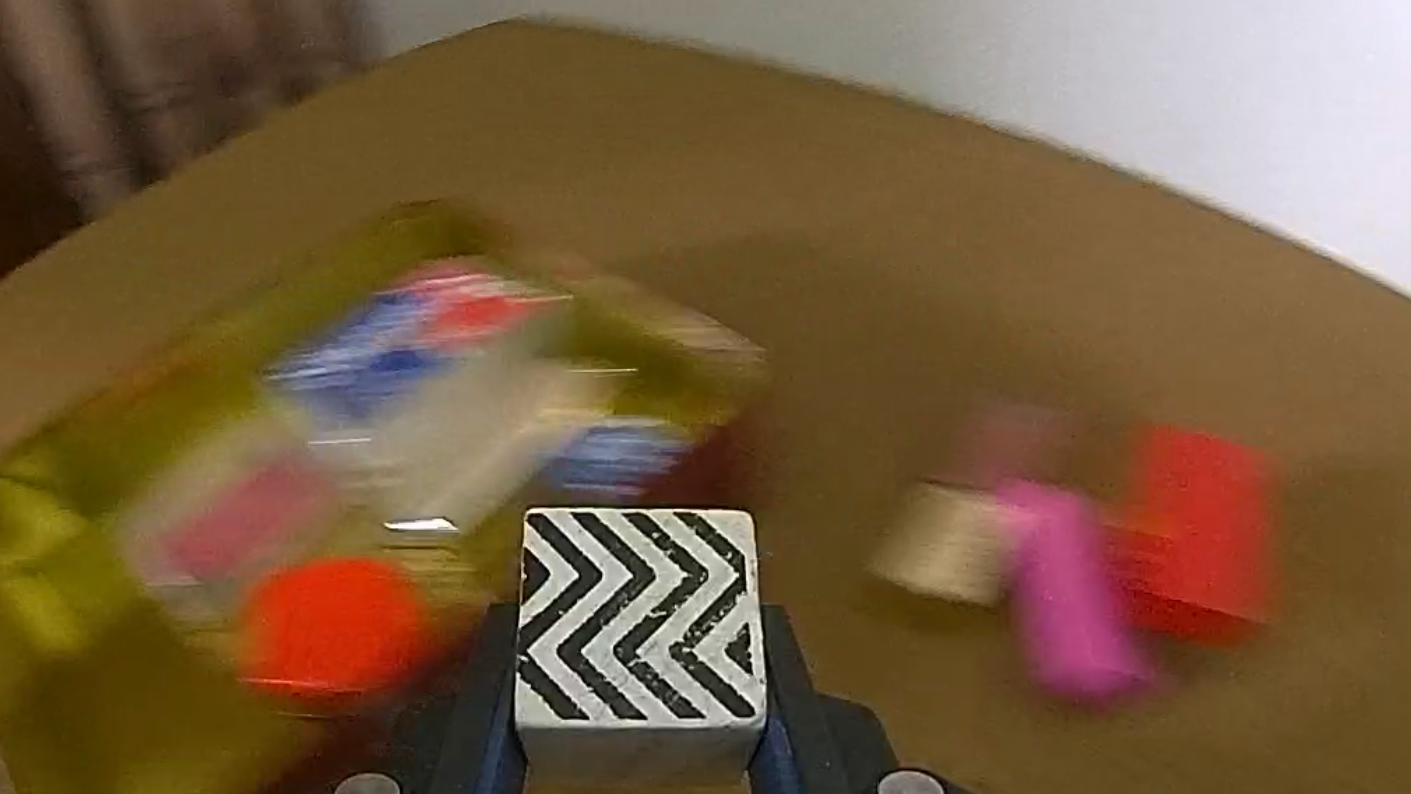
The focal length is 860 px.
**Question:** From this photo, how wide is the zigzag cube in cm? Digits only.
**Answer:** 2.9

